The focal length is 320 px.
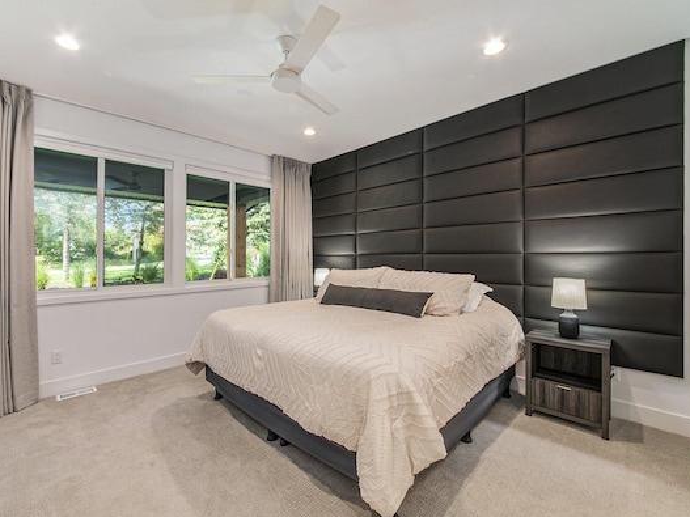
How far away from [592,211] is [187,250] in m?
3.94

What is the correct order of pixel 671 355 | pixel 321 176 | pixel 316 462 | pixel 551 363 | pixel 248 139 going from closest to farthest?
pixel 316 462 < pixel 671 355 < pixel 551 363 < pixel 248 139 < pixel 321 176

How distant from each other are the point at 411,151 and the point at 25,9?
3183 mm

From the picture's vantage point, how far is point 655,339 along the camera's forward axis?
2.31 m

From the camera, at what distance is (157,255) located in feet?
11.6

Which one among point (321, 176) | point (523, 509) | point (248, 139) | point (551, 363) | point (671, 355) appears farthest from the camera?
point (321, 176)

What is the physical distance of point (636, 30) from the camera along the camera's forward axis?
212cm

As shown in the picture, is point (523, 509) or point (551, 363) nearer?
point (523, 509)

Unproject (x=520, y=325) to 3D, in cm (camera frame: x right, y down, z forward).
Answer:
(147, 56, 282)

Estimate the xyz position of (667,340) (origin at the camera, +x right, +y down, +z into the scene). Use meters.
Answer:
(2.15, 0.55, 2.28)

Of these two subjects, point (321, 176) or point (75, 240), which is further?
point (321, 176)

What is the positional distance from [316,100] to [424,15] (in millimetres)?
875

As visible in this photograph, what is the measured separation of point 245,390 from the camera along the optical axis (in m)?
2.21

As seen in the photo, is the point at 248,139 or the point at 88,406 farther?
the point at 248,139

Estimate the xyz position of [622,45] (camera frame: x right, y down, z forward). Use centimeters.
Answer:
(186, -144, 226)

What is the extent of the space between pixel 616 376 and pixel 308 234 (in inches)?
143

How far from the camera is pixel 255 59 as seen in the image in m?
2.26

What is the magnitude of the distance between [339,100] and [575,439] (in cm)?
312

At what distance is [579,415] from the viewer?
2317 mm

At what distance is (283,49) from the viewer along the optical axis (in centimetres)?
207

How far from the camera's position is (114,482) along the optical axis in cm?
170

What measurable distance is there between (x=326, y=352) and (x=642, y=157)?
2570 mm

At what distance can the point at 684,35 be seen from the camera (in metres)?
2.18
